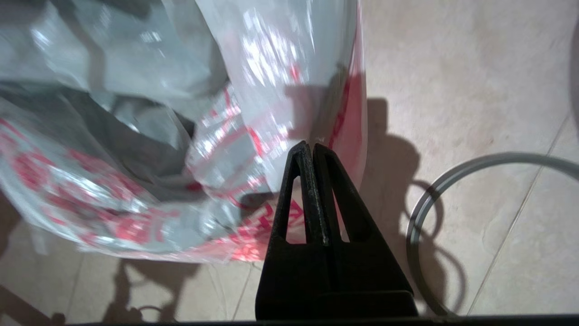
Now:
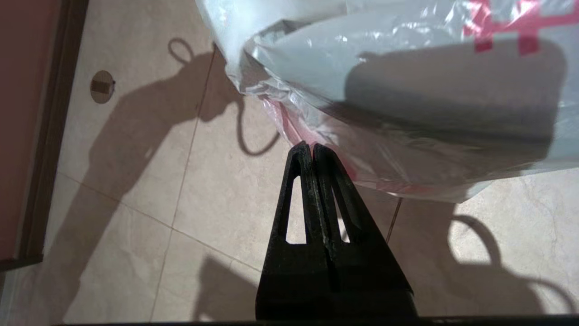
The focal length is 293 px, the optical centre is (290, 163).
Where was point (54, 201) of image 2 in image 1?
out of view
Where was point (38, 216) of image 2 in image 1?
out of view
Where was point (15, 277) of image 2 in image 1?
out of view
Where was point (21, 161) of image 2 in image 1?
out of view
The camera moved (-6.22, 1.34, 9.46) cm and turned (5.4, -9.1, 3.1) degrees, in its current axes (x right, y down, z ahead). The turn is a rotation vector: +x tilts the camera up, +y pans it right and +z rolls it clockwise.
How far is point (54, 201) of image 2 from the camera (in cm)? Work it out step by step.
Match in image 1: out of view, so can't triangulate
Depth by eye: about 57.1 cm
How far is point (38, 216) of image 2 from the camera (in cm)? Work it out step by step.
Match in image 1: out of view, so can't triangulate
Depth by eye: about 56.7 cm
